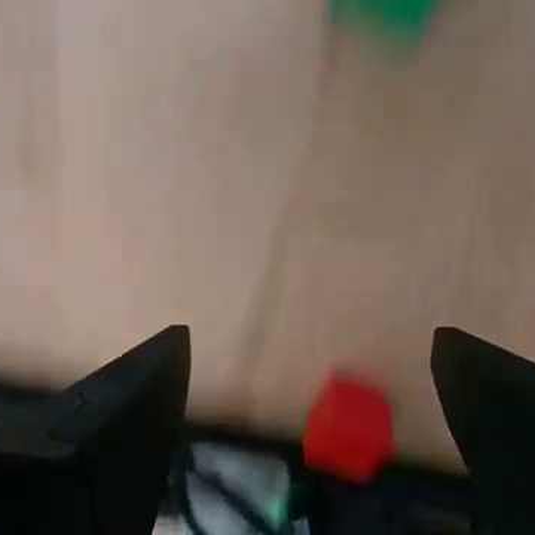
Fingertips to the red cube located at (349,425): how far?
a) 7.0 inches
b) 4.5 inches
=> b) 4.5 inches
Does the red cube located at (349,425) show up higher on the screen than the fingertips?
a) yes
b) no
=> b) no
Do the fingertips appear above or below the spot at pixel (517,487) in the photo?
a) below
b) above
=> b) above
